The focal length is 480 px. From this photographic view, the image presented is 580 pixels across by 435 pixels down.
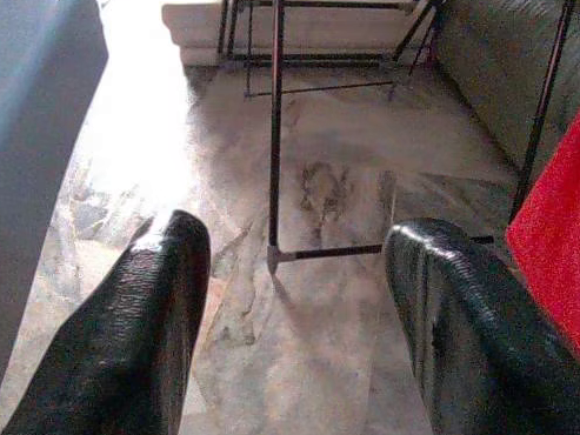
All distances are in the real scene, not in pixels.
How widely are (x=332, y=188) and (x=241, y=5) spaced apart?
56.7cm

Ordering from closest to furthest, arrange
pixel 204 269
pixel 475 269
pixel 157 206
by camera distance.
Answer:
pixel 475 269 → pixel 204 269 → pixel 157 206

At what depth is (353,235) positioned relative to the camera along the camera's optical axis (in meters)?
1.08

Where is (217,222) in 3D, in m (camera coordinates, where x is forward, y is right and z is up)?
(1.043, -0.160, -0.012)

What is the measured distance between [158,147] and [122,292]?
3.879 ft

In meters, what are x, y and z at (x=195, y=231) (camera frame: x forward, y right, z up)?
(0.091, -0.018, -0.003)

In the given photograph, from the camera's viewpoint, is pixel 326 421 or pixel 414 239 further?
pixel 326 421

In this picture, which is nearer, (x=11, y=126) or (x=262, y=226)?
(x=11, y=126)

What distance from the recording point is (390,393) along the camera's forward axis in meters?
0.84

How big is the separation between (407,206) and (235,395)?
62.0 cm

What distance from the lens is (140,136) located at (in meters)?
1.21

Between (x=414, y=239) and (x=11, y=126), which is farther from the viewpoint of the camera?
(x=11, y=126)

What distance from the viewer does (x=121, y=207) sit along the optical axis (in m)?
1.03

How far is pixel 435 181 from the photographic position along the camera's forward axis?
1252 millimetres

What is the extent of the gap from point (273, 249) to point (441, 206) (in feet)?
1.59

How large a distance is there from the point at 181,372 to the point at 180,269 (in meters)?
0.02

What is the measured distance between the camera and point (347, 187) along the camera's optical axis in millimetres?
1186

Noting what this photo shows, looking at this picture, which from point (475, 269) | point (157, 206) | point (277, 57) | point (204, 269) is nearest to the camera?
point (475, 269)

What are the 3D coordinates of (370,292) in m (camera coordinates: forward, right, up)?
(0.978, 0.160, -0.151)

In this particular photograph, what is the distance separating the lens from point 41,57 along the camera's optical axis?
0.519 feet

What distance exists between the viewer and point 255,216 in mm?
1076

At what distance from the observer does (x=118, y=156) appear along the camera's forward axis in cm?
114.5

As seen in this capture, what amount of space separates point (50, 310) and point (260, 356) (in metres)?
0.39
